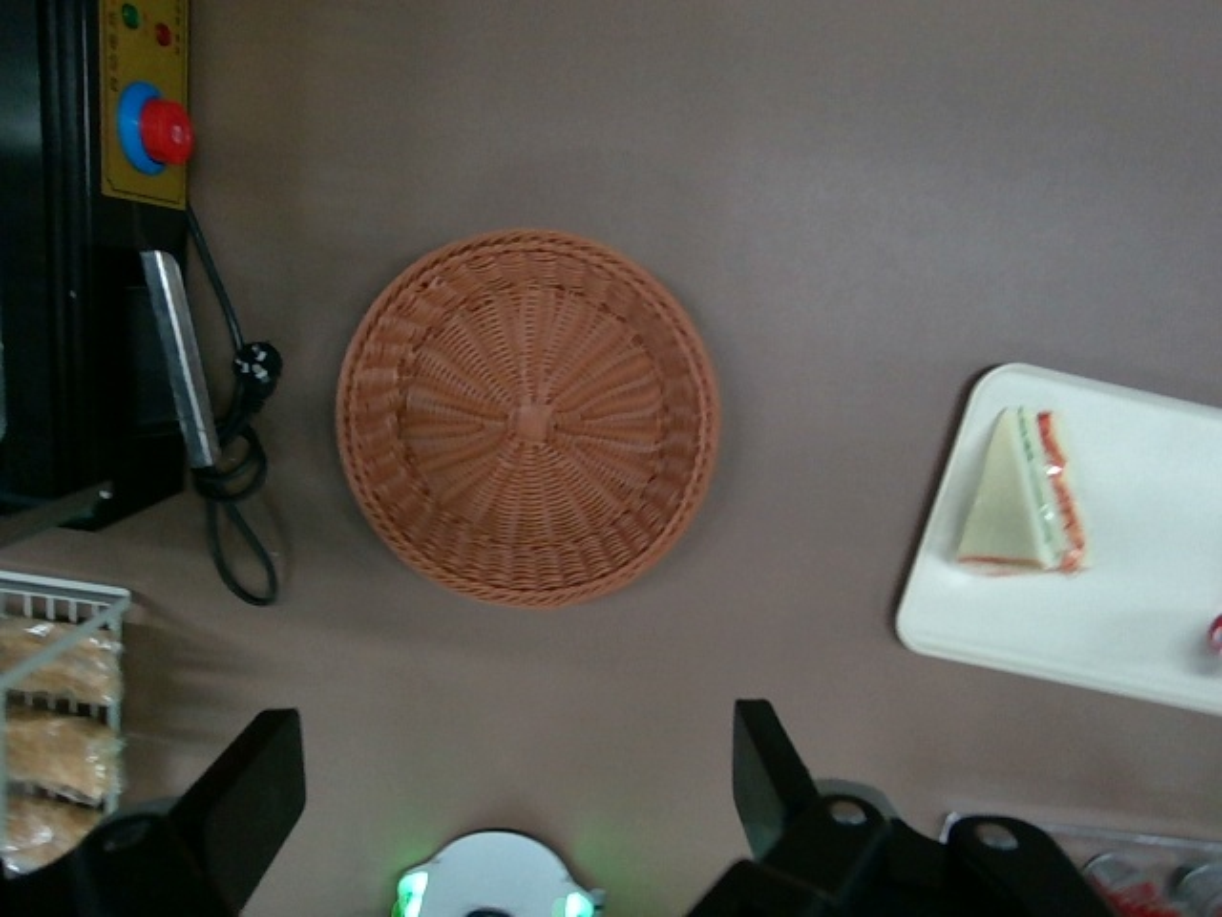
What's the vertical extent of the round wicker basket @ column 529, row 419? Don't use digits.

Two inches

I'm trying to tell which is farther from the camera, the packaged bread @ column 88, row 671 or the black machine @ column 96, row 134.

The packaged bread

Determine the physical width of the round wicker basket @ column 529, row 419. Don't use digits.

Eleven inches

